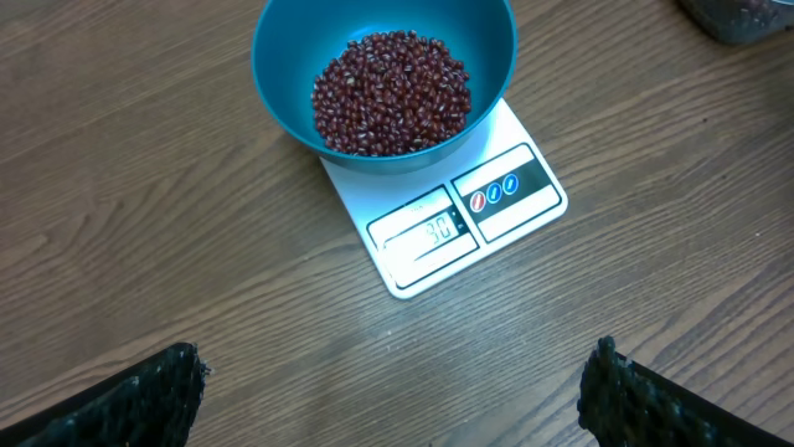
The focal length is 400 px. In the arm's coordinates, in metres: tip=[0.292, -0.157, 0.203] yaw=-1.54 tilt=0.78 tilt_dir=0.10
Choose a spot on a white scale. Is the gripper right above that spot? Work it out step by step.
White scale: pixel (437, 216)
Spot straight below the gripper: (415, 360)
Gap right in the picture ≈ 0.018 m
Gap up in the picture ≈ 0.103 m
Picture right, in the arm's axes = (cos(yaw), sin(yaw)) = (cos(-1.54), sin(-1.54)) = (0.031, -1.000)
Picture up, in the arm's axes = (-sin(yaw), cos(yaw)) = (1.000, 0.031)
Move = gap right × picture right + gap up × picture up = 0.018 × (0.031, -1.000) + 0.103 × (1.000, 0.031) = (0.104, -0.015) m
Target = tip + move = (0.292, -0.157) + (0.104, -0.015) = (0.396, -0.172) m
Length of the move = √(0.104² + (-0.015)²) = 0.105 m
Lined up (within 0.02 m)? 0.105 ≥ 0.02, so no
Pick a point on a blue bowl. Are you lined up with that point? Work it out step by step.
Blue bowl: pixel (307, 29)
Spot straight below the gripper: (415, 360)
Gap right in the picture ≈ -0.076 m
Gap up in the picture ≈ 0.232 m
Picture right, in the arm's axes = (cos(yaw), sin(yaw)) = (cos(-1.54), sin(-1.54)) = (0.031, -1.000)
Picture up, in the arm's axes = (-sin(yaw), cos(yaw)) = (1.000, 0.031)
Move = gap right × picture right + gap up × picture up = -0.076 × (0.031, -1.000) + 0.232 × (1.000, 0.031) = (0.230, 0.083) m
Target = tip + move = (0.292, -0.157) + (0.230, 0.083) = (0.522, -0.074) m
Length of the move = √(0.230² + 0.083²) = 0.245 m
Lined up (within 0.02 m)? 0.245 ≥ 0.02, so no
